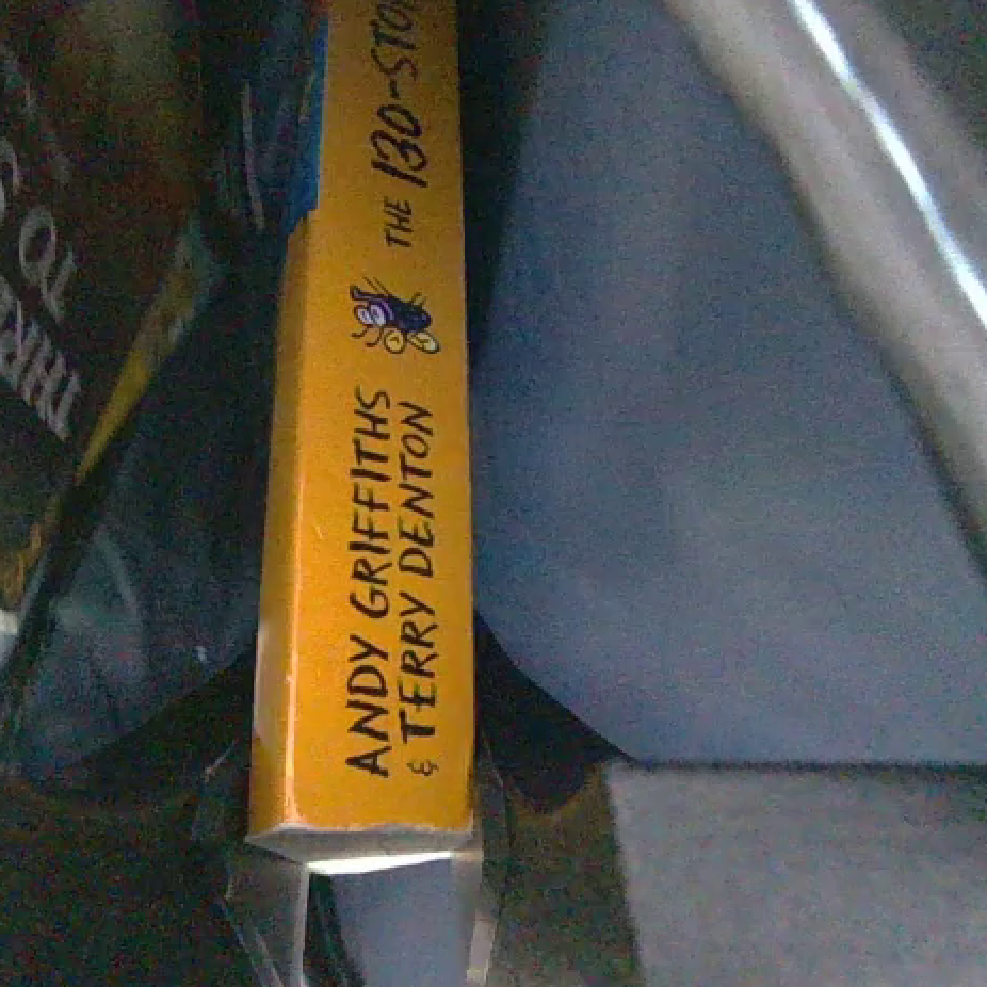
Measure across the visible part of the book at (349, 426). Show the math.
Actual span ≈ 2.1 cm
Endpoints: (274, 425), (468, 430)
Span in pixels = √((468 - 274)² + (430 - 425)²) = 194 px
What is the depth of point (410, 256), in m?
0.099
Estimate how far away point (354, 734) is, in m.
0.079
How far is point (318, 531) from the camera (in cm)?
8.3
